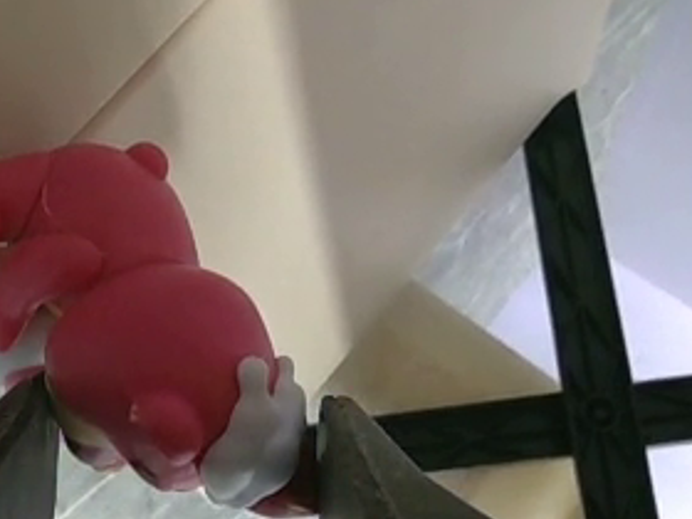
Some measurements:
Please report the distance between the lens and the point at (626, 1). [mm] Close to 530 mm.
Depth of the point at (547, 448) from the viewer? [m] Looks like 0.383 m.
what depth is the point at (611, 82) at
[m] Approximately 0.620 m.
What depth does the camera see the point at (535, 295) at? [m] 0.843 m.
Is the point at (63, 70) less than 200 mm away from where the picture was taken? Yes.
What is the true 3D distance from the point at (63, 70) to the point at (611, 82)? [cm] They're about 51.9 cm apart.
